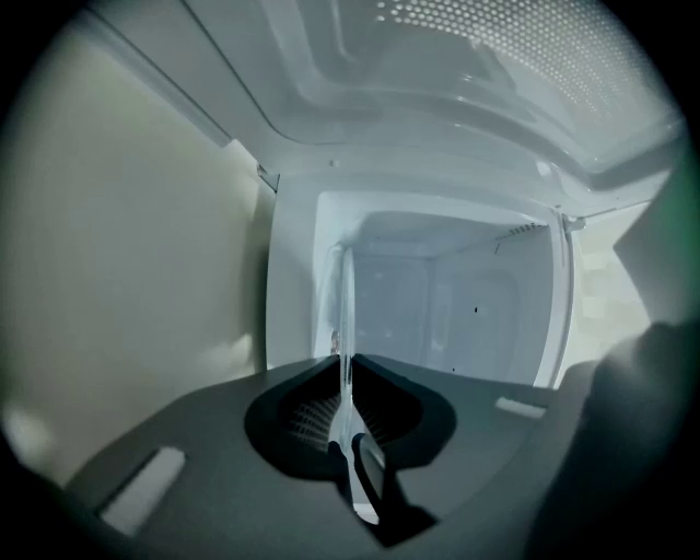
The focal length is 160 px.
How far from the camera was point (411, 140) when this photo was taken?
0.232 ft

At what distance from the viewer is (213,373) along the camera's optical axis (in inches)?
3.46

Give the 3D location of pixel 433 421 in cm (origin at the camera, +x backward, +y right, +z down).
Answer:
(-4.2, 2.9, 4.9)

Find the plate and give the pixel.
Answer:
[347, 312]

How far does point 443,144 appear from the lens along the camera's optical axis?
6.8 cm

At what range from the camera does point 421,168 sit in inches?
3.55

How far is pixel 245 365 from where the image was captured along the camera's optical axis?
121mm

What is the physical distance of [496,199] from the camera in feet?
0.313

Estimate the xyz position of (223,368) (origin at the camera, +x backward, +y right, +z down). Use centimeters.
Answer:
(-9.7, -9.5, 6.9)

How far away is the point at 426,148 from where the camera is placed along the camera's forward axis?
74 millimetres

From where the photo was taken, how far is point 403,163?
0.089m
